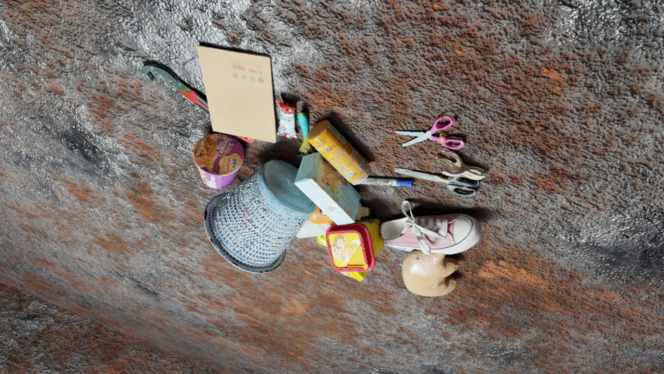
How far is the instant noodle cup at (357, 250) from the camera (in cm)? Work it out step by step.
Edge pixels: (326, 246), (383, 246)
Actual span across the view ≈ 13.7 cm
Span in pixels = 383 - 326 = 57 px
Focal length ≈ 480 px
Depth = focal length · actual span / span in pixels = 480 · 13.7 / 57 = 115.4 cm
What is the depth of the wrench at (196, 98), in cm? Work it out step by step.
Edge pixels: (142, 67), (255, 140)
Actual span across the view ≈ 28.7 cm
Span in pixels = √((255 - 142)² + (140 - 67)²) = 135 px
Depth = focal length · actual span / span in pixels = 480 · 28.7 / 135 = 102.0 cm
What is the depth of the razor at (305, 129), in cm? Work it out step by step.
Edge pixels: (302, 111), (306, 154)
Actual span across the view ≈ 9.0 cm
Span in pixels = √((306 - 302)² + (154 - 111)²) = 43 px
Depth = focal length · actual span / span in pixels = 480 · 9.0 / 43 = 100.5 cm
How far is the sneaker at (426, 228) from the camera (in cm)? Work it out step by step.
Edge pixels: (384, 222), (476, 244)
Actual span across the view ≈ 21.0 cm
Span in pixels = √((476 - 384)² + (244 - 222)²) = 95 px
Depth = focal length · actual span / span in pixels = 480 · 21.0 / 95 = 106.1 cm
